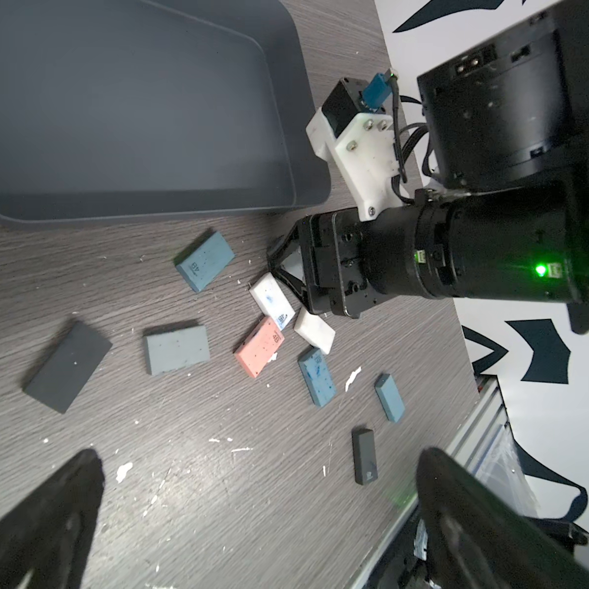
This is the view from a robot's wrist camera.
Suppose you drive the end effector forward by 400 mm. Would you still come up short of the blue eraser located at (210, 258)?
no
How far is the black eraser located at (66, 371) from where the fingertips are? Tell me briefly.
144 mm away.
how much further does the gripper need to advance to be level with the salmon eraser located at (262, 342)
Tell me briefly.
165 mm forward.
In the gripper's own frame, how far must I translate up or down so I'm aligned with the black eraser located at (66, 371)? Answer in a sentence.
You'd move 40 mm down.
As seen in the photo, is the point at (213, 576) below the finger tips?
Yes.
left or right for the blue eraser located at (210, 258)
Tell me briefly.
Left, no doubt.
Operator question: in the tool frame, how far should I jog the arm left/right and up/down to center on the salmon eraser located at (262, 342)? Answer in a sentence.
Move 8 mm right and 79 mm down.
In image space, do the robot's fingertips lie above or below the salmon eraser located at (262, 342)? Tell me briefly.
The robot's fingertips appear below the salmon eraser located at (262, 342) in the picture.
